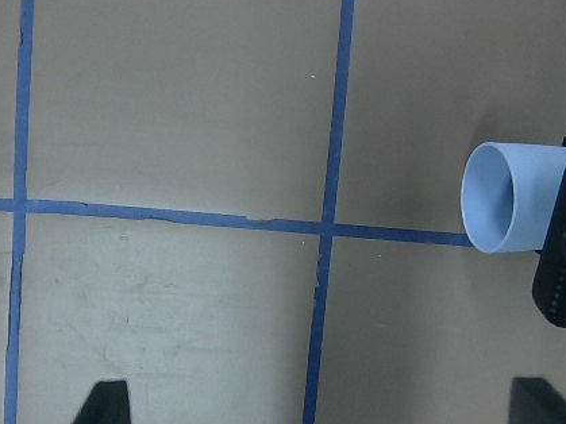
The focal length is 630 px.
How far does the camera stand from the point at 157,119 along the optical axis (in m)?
0.483

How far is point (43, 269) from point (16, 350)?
2.75 inches

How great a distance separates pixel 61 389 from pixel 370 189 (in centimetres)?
29.3

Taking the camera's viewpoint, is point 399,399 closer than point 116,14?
No

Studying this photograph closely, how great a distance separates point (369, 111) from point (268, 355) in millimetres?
207

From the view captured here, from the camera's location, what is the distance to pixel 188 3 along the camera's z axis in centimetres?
47.6

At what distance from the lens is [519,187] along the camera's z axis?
1.365ft

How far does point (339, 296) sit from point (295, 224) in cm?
6.7

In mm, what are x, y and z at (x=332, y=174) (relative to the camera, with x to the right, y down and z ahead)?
(38, -29, 490)

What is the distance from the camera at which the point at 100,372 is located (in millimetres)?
498

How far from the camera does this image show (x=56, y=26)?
1.559 feet

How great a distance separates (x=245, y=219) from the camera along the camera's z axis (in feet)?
1.611

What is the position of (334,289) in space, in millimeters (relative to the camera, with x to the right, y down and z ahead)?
(40, 61, 497)

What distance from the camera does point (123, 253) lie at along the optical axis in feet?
1.610

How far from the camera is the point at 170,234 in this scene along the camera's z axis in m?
0.490

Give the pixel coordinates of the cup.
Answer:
(511,196)
